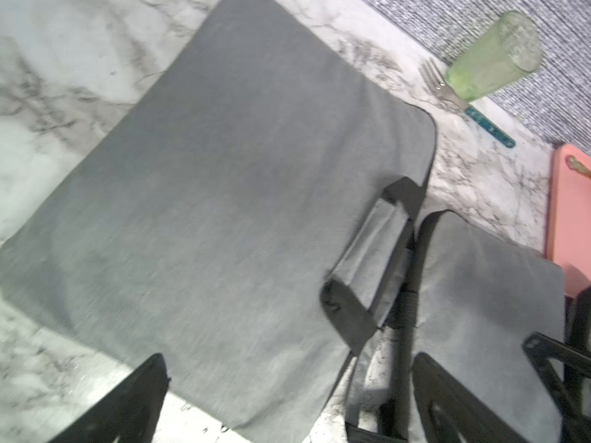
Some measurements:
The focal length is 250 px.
How far back from the lens is the point at (x=199, y=307)? 20.9 cm
What's the depth to the point at (x=35, y=119)? 21.9 cm
Camera distance of the point at (x=75, y=85)? 23.3 cm
Quick one: depth of the point at (x=43, y=378)? 20.0 cm
Any idea how far the point at (x=199, y=307) is from the point at (x=286, y=297)? 7.8 cm
Along the viewing direction, how far away is the point at (x=58, y=130)? 22.4 cm
